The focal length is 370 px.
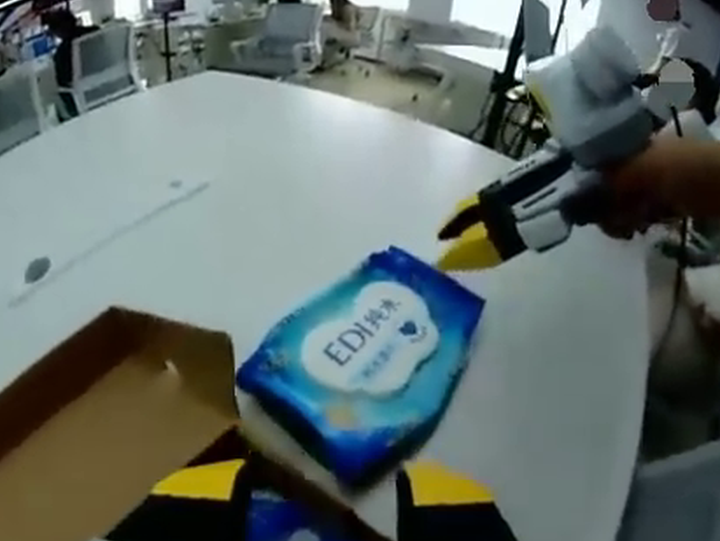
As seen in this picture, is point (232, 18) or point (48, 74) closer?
point (48, 74)

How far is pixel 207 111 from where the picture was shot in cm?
66.3

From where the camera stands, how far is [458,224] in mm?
285

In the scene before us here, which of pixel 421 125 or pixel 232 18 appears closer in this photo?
pixel 421 125

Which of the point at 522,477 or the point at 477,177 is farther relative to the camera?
the point at 477,177

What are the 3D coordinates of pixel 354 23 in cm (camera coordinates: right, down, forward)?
(1.0, -267.3, 337.2)

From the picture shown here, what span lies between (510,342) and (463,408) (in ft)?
0.29

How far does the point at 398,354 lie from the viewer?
250 mm

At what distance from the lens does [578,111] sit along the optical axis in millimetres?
172

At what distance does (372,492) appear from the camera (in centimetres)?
20.9

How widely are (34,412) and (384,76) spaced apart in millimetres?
4436

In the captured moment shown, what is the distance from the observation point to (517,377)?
0.956 feet

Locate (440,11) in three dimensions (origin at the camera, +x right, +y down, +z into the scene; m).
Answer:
(0.974, -2.924, 3.375)

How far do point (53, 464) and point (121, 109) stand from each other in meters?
0.83

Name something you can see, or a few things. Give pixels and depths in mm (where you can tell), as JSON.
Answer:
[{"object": "open cardboard shoe box", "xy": [42, 482], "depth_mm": 137}, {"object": "grey chair", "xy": [699, 536]}, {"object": "round grommet", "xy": [37, 268], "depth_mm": 305}]

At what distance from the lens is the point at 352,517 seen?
130 millimetres

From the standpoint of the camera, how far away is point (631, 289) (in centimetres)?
41.4

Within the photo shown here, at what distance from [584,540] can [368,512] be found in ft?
0.57
